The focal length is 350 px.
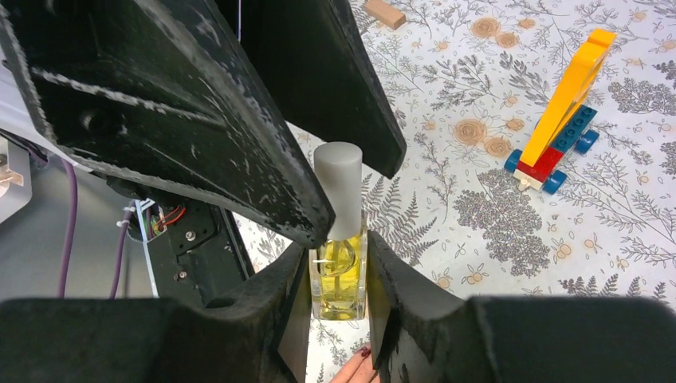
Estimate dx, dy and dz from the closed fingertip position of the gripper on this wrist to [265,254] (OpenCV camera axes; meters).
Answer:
(-0.099, 0.060, 0.307)

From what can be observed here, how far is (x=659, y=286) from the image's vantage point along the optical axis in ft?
1.086

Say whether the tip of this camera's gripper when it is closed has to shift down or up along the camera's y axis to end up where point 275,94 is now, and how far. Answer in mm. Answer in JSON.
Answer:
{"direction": "up", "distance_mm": 55}

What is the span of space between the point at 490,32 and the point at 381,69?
167 millimetres

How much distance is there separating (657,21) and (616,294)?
364 mm

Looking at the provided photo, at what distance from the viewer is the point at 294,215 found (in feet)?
0.278

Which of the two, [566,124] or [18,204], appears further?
[18,204]

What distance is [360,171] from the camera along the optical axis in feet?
0.353

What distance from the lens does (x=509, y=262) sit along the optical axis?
1.229 ft

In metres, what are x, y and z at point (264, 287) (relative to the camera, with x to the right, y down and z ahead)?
(-0.019, 0.023, 0.085)

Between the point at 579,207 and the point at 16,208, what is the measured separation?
86.1cm

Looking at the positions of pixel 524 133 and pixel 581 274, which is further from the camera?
pixel 524 133

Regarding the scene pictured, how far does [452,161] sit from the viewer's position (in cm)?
43.8

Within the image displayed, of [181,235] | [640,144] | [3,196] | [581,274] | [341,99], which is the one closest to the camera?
[341,99]

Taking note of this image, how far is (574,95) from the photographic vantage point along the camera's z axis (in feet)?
0.925

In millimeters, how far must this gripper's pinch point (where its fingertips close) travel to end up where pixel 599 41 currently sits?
266

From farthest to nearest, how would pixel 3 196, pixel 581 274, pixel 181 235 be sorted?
pixel 3 196, pixel 181 235, pixel 581 274

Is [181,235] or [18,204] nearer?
[181,235]

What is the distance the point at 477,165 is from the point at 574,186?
106 mm

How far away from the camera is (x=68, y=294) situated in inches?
20.36

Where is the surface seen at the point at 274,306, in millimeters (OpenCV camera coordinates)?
(-14, 23, 73)

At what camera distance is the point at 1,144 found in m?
0.651

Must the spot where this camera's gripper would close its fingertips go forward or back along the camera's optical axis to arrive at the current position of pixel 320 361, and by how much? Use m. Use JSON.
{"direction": "forward", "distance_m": 0.236}

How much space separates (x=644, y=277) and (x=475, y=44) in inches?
14.12

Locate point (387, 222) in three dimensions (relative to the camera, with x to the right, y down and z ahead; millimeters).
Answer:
(57, 33, 430)

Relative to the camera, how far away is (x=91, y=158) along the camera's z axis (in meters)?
0.094

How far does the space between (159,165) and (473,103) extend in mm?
448
